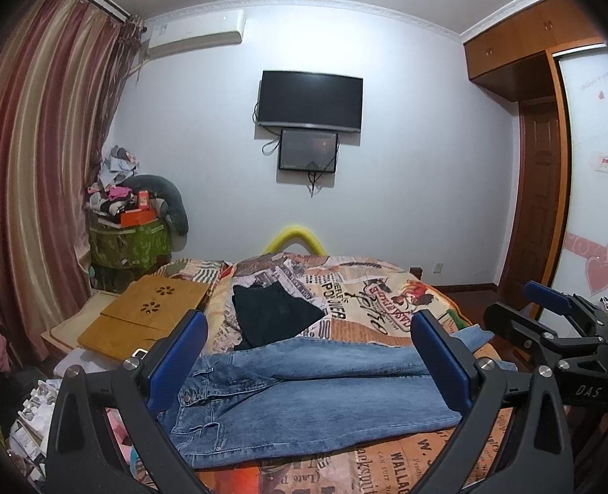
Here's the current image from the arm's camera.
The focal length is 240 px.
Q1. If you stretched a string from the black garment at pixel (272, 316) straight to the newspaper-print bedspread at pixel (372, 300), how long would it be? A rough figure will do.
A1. 35 cm

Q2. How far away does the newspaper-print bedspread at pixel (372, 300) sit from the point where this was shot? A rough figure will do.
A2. 81 cm

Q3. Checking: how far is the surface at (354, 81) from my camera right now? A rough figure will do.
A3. 144 cm

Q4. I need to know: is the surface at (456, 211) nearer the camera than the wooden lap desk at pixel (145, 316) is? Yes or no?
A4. no

